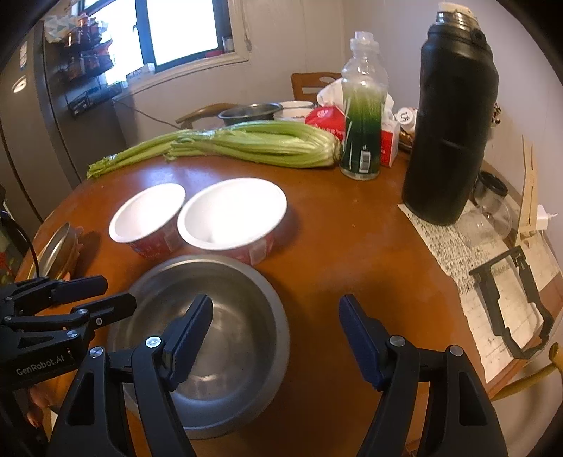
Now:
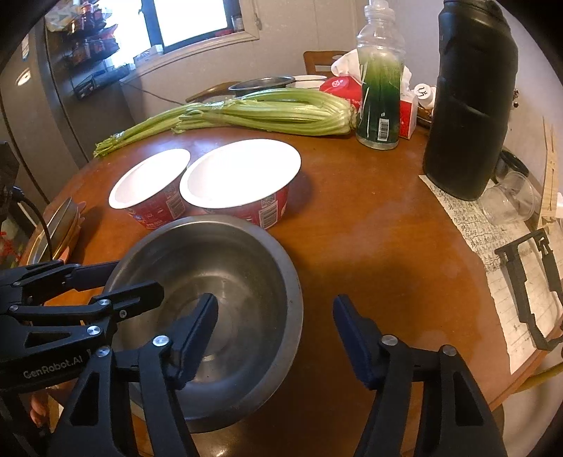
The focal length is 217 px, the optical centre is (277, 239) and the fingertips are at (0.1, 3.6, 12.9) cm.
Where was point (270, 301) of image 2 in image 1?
[261, 329]
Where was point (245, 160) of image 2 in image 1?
[236, 198]
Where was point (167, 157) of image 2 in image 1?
[164, 192]
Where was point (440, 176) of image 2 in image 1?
[418, 206]
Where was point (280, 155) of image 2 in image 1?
[268, 197]
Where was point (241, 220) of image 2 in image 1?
[233, 260]
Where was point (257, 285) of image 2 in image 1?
[249, 314]
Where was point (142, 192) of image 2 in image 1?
[141, 228]
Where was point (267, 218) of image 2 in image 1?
[257, 255]
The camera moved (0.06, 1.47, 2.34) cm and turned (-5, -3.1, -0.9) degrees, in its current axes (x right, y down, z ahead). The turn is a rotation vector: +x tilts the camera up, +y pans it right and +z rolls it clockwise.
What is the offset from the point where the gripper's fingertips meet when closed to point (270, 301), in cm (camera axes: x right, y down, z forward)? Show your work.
Match in image 1: (261, 329)
Lens distortion: small
Without the rotation = (261, 329) rotated by (5, 3.1, 0.9) degrees = (272, 307)
Parallax in y = 307 - 301 = 6 px, too small to triangulate
Estimated depth ≈ 13.5 cm
Right of the camera ≈ -0.5 cm
Down from the camera ≈ 4.0 cm
From the fingertips = (right, down, depth) - fingertips = (-0.5, 4.0, 13.5) - (0.1, 3.6, 12.9) = (-0.6, 0.4, 0.6) cm
Between the fingers? yes
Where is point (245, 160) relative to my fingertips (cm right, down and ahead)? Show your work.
Match in image 1: (236, 198)
Lens distortion: too large to triangulate
Estimated depth ≈ 21.7 cm
Right of the camera ≈ -3.4 cm
Down from the camera ≈ -8.4 cm
From the fingertips = (right, down, depth) - fingertips = (-3.4, -8.4, 21.7) - (0.1, 3.6, 12.9) = (-3.5, -12.0, 8.8) cm
Between the fingers? no
